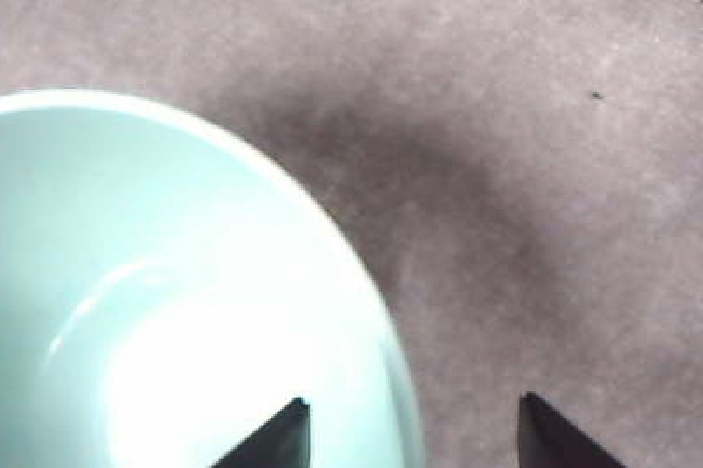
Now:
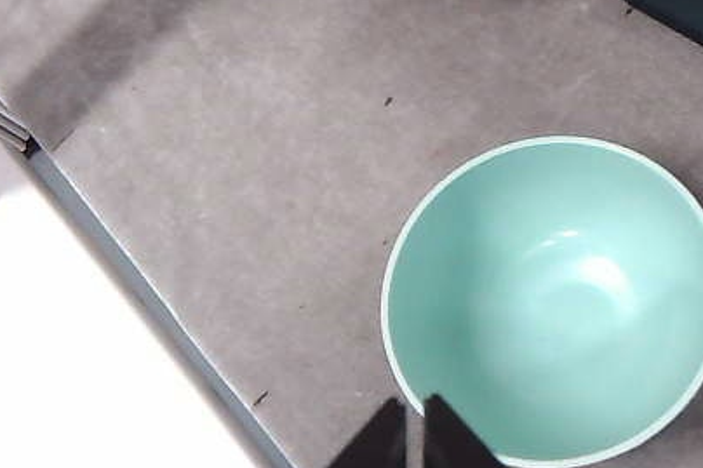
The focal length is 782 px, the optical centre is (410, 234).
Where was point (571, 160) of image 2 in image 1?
[94, 132]
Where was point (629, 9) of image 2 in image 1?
out of view
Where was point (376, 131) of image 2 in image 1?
out of view
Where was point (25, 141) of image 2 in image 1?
out of view
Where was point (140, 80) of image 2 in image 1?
out of view
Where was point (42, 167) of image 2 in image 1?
out of view
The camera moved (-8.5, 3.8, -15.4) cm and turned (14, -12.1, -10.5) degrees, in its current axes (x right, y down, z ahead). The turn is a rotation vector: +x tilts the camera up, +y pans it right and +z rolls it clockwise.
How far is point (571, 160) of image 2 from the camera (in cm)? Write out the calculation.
In image 1: (94, 132)
Lens distortion: small
Without the rotation = (94, 132) rotated by (-14, 12.1, 10.5) degrees = (280, 286)
Disparity in x = 280 - 571 = -291 px
Pixels from centre = 280 - 410 = -130 px
Depth = (focal length · move right - pixels from centre · move ahead) / disparity = (782 · (-8.5) - (-130) · (-15.4)) / (-291) = (-6647 - 2002) / (-291) = -8649 / (-291) = 29.7 cm
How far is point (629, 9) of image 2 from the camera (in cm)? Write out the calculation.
In image 1: out of view, so can't triangulate
Depth by eye ≈ 36.6 cm
